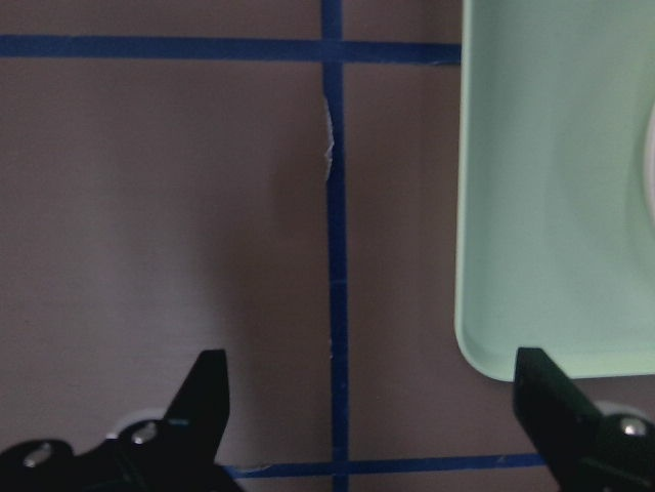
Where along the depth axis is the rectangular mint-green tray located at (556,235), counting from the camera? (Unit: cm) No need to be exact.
Around 25 cm.
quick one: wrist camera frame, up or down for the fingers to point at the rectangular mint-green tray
Up from the camera's view.
